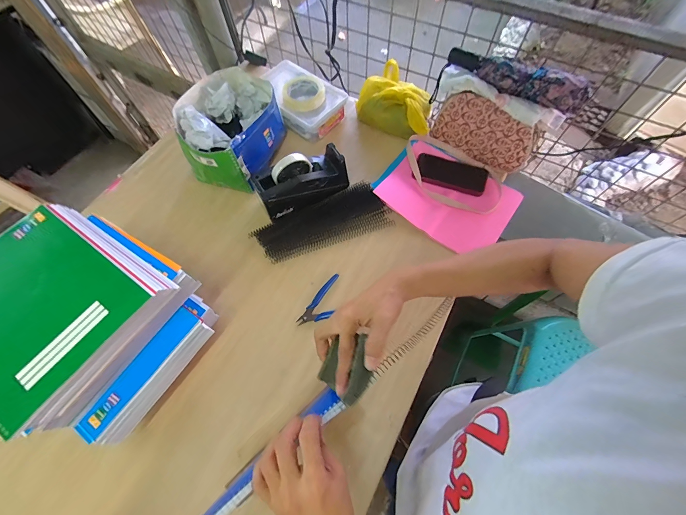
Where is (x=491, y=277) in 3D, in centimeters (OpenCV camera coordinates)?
(17.8, 2.4, 37.2)

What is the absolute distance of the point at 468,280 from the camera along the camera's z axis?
379 millimetres

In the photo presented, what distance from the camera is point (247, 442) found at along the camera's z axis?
52.2 cm

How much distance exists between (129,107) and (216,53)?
1.300m

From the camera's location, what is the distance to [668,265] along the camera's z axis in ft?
0.702

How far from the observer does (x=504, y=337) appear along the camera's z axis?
1369 millimetres

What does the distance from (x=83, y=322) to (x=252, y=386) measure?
11.25 inches

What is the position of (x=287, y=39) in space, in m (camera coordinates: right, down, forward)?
(-0.158, -0.624, 0.891)

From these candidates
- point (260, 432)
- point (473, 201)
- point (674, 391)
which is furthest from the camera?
point (473, 201)

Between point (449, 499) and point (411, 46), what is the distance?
2.754 ft

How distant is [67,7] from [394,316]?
198.2 centimetres

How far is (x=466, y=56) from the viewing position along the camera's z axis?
2.105 ft

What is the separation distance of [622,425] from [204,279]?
65.3 centimetres

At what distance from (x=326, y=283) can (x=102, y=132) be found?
247.2 centimetres

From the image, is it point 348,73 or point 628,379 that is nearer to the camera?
point 628,379

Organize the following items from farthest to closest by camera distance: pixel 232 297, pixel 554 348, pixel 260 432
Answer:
pixel 554 348 > pixel 232 297 > pixel 260 432

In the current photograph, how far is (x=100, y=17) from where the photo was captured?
1285 mm

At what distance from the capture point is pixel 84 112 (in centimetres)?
207.4

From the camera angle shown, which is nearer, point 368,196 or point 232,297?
point 232,297

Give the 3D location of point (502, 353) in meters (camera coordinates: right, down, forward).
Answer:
(0.713, 0.427, 1.386)

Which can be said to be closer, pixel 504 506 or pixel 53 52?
pixel 504 506

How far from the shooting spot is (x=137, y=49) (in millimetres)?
1293

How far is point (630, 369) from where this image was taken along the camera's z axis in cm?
19.4
